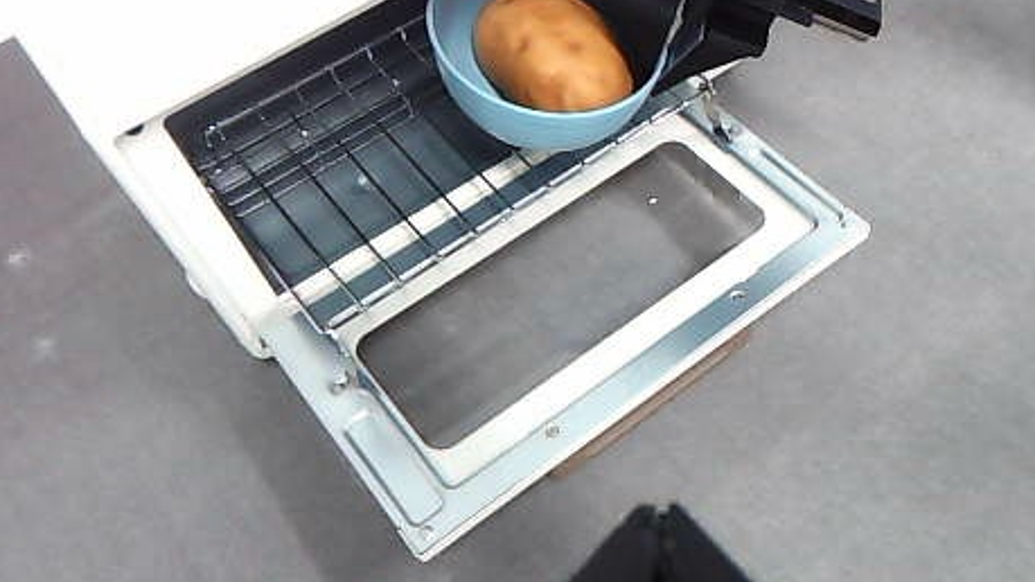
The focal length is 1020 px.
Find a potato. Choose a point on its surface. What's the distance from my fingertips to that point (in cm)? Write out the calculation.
Where the fingertips would meet: at (665, 579), depth ≈ 12.3 cm
Potato: at (546, 48), depth ≈ 51.4 cm
Ahead = object depth - fingertip depth = 51.4 - 12.3 = 39.1 cm
Right of the fingertips ≈ -5.6 cm
Down from the fingertips ≈ -17.3 cm
Total distance = √(ahead² + right² + down²) = √(39.1² + (-5.6)² + (-17.3)²) = 43.1 cm
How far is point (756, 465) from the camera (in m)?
0.537
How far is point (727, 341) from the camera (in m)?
0.568
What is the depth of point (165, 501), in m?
0.541
